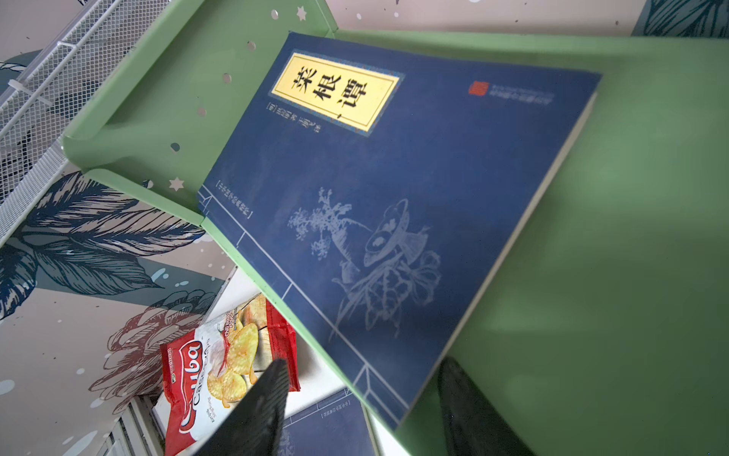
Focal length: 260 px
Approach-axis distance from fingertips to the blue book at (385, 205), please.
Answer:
1.6 inches
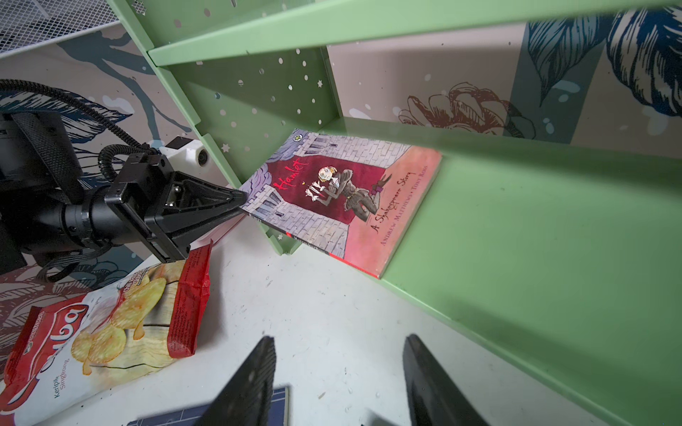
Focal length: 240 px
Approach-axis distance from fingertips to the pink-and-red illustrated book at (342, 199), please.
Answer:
5.8 inches
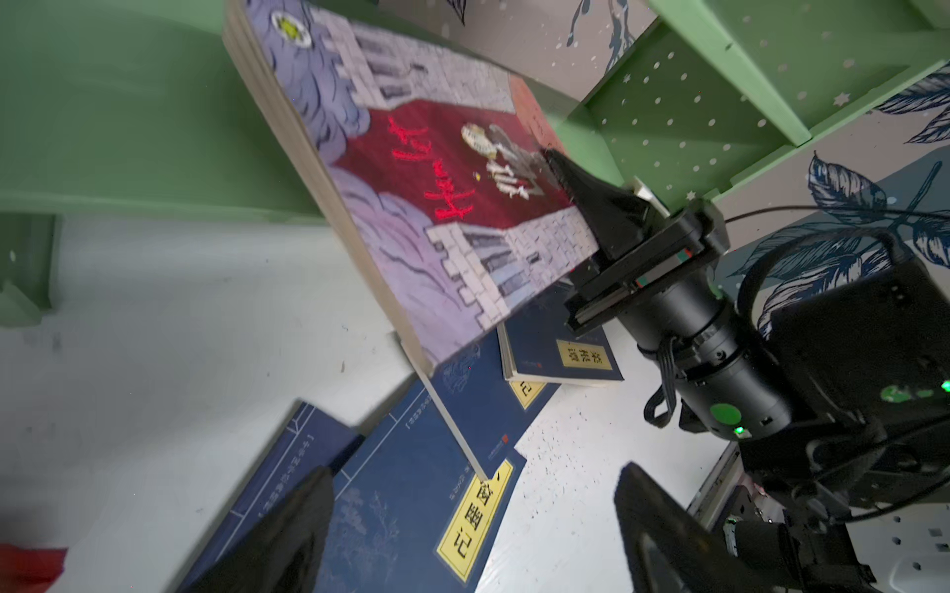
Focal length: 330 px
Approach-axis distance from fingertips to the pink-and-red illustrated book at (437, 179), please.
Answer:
2.8 inches
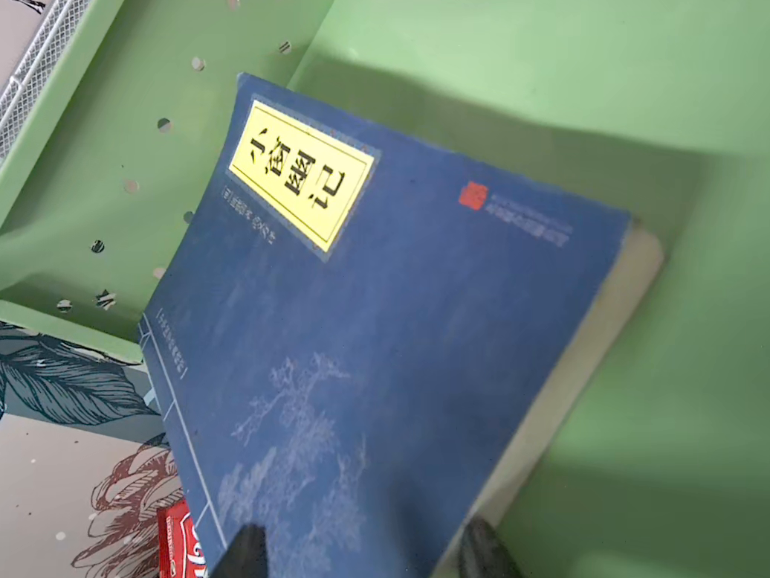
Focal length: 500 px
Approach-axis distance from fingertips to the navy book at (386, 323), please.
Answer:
1.6 inches
